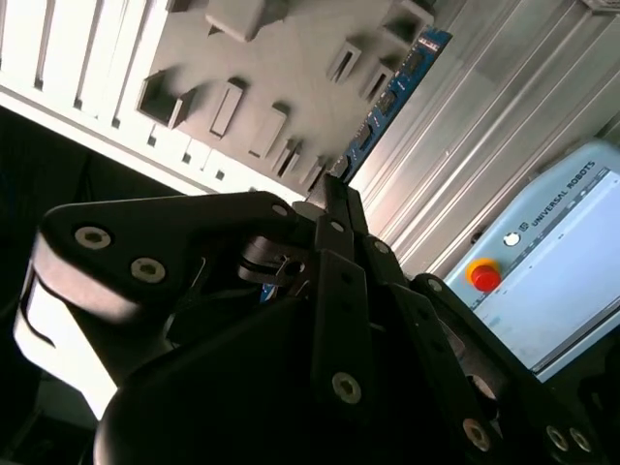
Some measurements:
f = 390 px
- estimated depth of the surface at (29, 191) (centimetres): 134.6
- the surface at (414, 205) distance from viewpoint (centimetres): 43.4
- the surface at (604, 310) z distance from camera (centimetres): 47.6
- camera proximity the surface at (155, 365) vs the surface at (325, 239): surface at (155, 365)
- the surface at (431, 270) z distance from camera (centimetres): 47.9
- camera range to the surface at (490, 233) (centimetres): 40.9
